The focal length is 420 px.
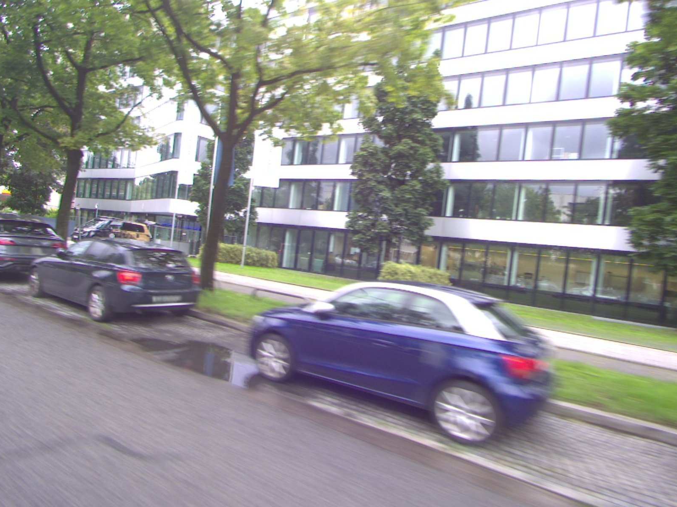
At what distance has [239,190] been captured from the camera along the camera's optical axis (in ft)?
93.0

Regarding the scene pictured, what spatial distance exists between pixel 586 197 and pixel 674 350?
14015 millimetres

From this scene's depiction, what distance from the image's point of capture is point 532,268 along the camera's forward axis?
24924mm

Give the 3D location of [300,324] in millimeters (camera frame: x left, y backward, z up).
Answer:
(457, -5014, -824)

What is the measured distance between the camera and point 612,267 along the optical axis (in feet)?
67.3

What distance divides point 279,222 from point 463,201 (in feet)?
45.9

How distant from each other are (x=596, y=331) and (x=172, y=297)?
448 inches

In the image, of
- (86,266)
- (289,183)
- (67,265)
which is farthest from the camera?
(289,183)

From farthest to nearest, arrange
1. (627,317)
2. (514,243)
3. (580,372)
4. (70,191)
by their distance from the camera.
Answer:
(514,243)
(627,317)
(70,191)
(580,372)

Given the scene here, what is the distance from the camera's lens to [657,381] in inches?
244

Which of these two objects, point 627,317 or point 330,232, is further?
point 330,232

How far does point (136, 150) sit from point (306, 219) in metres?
15.9

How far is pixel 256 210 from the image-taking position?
30.5 metres

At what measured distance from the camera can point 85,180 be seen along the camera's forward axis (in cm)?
4938

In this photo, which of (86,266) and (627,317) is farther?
(627,317)

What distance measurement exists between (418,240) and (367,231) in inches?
111

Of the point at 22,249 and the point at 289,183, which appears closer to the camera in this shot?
the point at 22,249

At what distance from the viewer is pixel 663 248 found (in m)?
15.7

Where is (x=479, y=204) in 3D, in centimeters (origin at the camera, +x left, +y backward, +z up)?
(-1088, -3187, 362)

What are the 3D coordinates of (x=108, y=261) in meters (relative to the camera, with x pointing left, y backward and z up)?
(4.44, -8.23, -0.15)

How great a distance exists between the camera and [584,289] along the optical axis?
21.1 meters

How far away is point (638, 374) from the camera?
6673 mm

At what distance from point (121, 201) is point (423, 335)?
47.5m
